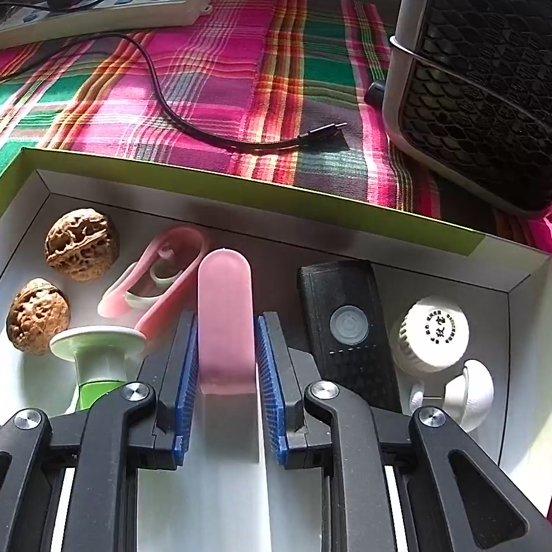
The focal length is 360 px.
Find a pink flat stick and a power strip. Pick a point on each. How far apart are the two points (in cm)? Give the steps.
Pink flat stick: at (226, 303), depth ≈ 11.1 cm
Power strip: at (107, 12), depth ≈ 27.5 cm
Gap in the image plane ≈ 25.6 cm
Depth gap = 27.5 - 11.1 = 16.4 cm
Distance = √(gap in the image plane² + depth gap²) = √(25.6² + 16.4²) = 30.4 cm
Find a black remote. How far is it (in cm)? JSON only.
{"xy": [345, 326], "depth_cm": 10.6}
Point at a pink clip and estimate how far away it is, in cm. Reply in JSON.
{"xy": [159, 285], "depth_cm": 12.6}
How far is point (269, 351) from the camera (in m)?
0.10
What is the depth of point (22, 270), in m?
0.15
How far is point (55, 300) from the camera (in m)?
0.12
